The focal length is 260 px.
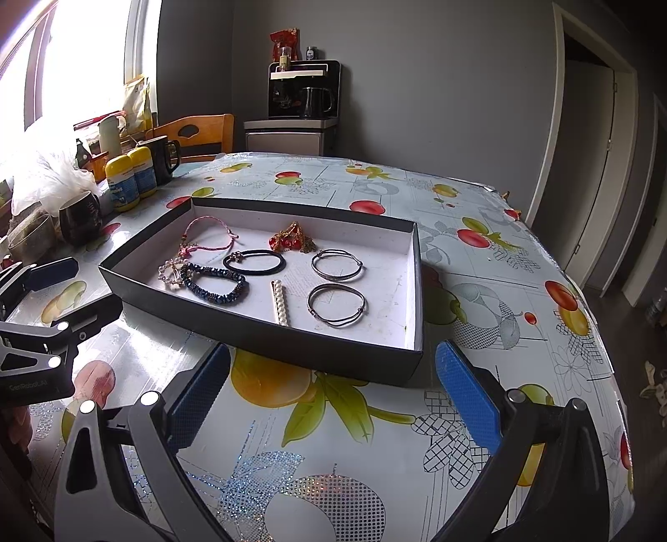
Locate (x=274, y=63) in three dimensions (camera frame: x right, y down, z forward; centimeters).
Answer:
(-30.6, -115.8, 104.3)

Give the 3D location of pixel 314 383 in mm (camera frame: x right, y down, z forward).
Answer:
(-10, 72, 158)

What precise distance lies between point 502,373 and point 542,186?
164.8 centimetres

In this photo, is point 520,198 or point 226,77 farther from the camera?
point 520,198

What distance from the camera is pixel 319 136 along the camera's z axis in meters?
1.022

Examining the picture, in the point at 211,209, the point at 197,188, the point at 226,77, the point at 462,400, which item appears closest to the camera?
the point at 462,400

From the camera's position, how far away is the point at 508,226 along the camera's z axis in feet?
1.249

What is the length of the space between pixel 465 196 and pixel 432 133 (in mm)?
951

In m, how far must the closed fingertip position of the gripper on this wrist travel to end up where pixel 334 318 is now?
0.072

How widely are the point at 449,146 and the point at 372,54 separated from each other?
66.3 cm

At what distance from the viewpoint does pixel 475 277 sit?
0.254 m

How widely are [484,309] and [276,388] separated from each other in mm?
199

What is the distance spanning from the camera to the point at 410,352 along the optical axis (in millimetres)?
130

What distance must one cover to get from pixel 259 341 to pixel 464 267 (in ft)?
0.768

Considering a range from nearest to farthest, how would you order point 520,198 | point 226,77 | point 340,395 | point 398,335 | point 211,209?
1. point 340,395
2. point 398,335
3. point 211,209
4. point 226,77
5. point 520,198

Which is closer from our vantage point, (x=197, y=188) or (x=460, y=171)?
(x=197, y=188)

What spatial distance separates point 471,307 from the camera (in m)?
0.217

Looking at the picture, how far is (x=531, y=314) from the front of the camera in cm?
20.7

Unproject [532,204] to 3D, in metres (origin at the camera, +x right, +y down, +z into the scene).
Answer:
(1.284, -0.437, 1.207)

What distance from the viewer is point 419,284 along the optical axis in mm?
176

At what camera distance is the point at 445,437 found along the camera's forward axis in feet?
0.406

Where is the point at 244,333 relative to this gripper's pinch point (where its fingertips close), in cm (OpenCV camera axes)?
(-5.7, 0.3, 2.9)

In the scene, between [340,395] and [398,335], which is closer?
[340,395]

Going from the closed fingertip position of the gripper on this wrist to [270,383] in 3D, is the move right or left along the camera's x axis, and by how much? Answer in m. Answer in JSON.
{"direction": "left", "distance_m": 0.040}

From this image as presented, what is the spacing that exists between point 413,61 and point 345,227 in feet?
4.347

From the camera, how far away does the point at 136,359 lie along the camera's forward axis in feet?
0.503

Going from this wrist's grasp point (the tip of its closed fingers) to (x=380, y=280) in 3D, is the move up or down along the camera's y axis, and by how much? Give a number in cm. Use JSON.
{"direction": "up", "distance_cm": 3.0}
